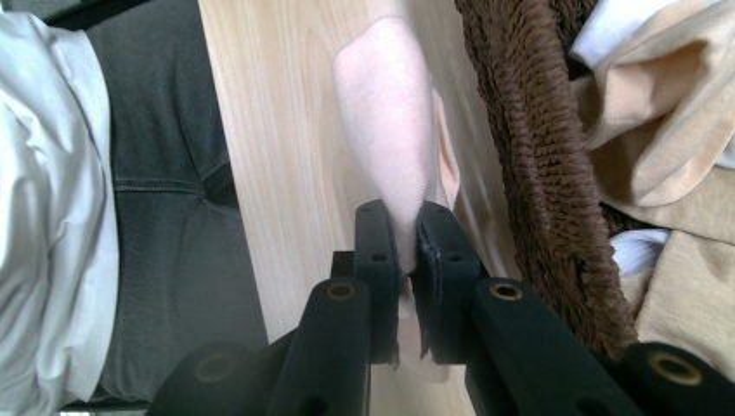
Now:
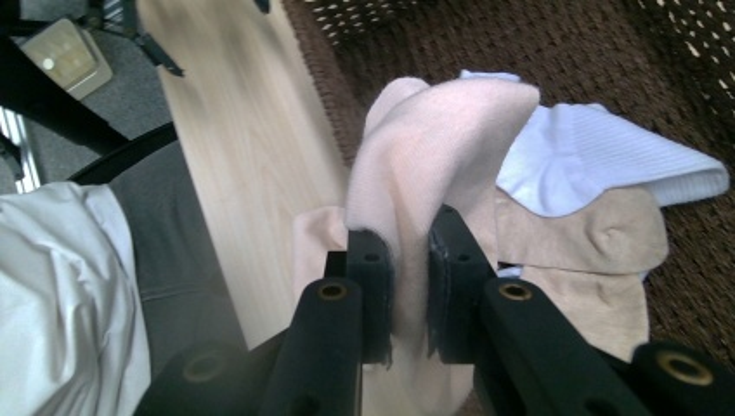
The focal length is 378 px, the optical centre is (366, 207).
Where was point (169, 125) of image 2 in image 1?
out of view
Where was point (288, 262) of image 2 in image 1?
[326, 169]
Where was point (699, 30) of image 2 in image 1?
out of view
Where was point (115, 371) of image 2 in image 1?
[71, 271]
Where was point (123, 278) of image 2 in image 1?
[93, 155]
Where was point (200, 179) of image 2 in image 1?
[215, 32]
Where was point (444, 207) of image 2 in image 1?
moved
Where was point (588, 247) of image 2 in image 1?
out of view
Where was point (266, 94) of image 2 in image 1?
out of view
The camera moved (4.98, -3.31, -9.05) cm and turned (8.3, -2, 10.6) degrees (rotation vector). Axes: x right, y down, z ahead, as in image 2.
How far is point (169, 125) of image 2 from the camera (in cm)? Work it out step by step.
Match in image 1: out of view, so can't triangulate
Depth by eye: about 56.8 cm
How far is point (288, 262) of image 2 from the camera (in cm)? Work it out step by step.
Match in image 1: (326, 169)
Lens distortion: small
With the camera's turn undone = (326, 169) rotated by (-8.3, 2, -10.6) degrees = (338, 230)
Parallax in x = 338 - 288 = 50 px
Pixels from centre = 338 - 366 = -28 px
Depth = (focal length * move right - pixels from centre * move ahead) / parallax = (378 * 4.98 - (-28) * (-9.05)) / 50 = (1882.44 - 253.4) / 50 = 1629.04 / 50 = 32.6 cm
